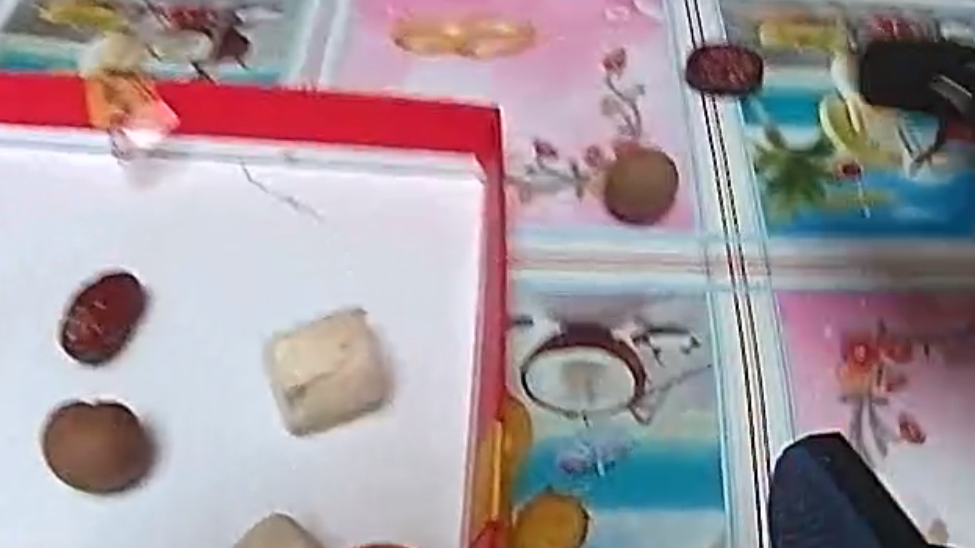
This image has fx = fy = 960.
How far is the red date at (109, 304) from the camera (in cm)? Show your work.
Real span: about 2.9 cm
Edges: (77, 362), (128, 272)
Apparent span = sqrt((128 - 77)^2 + (362 - 272)^2) = 103 px
Depth = focal length * real span / apparent span = 960 * 2.9 / 103 = 27.0 cm
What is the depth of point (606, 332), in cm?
26.2
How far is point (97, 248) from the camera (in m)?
0.291
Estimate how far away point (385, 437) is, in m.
0.240
